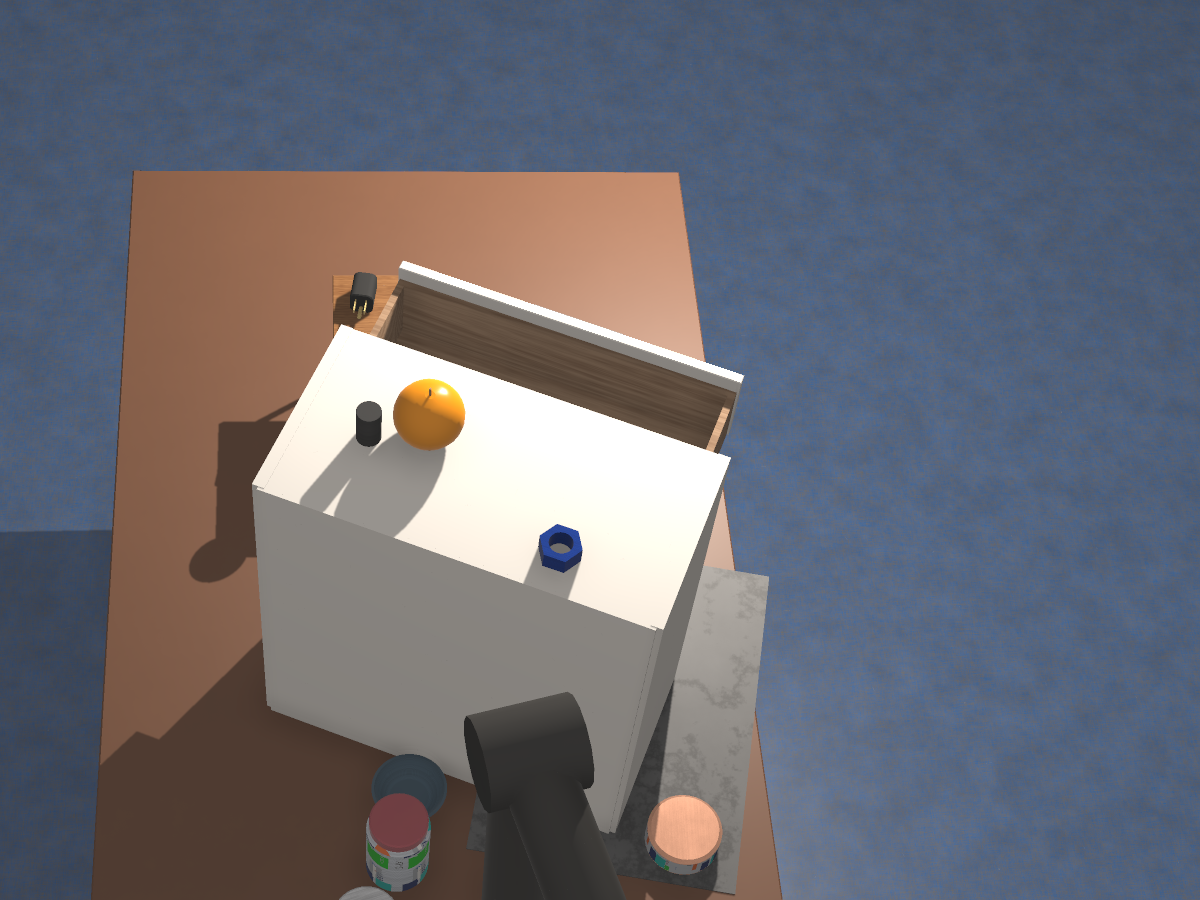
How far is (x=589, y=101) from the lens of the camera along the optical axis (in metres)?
4.28

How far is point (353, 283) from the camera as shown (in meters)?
2.52

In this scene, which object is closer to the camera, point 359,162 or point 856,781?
point 856,781

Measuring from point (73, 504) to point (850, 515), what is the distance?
1362 mm

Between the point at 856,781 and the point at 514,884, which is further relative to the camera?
the point at 856,781

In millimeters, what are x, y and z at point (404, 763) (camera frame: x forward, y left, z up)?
(2382, 222, -356)

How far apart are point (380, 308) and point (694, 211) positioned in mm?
1681

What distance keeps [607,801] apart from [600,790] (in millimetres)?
22

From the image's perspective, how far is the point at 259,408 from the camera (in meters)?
2.67

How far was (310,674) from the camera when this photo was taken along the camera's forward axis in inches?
91.39

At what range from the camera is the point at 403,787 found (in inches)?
93.72

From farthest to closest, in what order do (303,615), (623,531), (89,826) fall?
1. (89,826)
2. (303,615)
3. (623,531)

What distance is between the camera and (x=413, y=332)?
2.32 meters

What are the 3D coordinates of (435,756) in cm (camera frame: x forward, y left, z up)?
(237.2, 18.6, -34.7)

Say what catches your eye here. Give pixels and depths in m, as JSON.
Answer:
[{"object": "plug", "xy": [363, 293], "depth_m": 2.514}, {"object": "nut", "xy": [564, 538], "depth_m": 2.044}]

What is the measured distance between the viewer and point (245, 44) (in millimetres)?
4282

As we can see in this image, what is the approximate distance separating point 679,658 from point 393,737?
1.146ft

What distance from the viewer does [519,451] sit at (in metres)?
2.11
